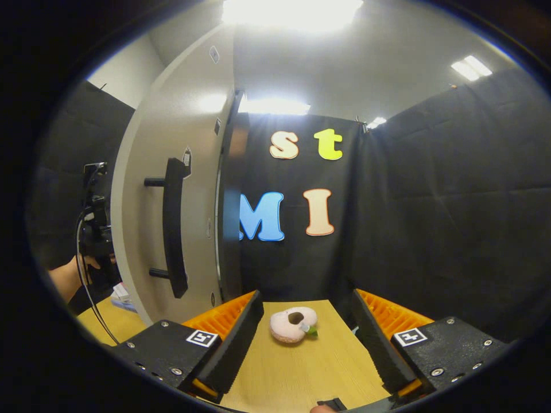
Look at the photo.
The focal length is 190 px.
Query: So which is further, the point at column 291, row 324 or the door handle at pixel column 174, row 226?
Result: point at column 291, row 324
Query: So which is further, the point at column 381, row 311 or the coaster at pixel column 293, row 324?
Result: coaster at pixel column 293, row 324
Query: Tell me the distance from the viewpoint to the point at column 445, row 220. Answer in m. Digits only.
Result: 0.439
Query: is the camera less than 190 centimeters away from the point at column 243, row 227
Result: yes
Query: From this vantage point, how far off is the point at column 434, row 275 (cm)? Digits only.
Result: 43.3
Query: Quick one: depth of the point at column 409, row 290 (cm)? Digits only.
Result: 52.1
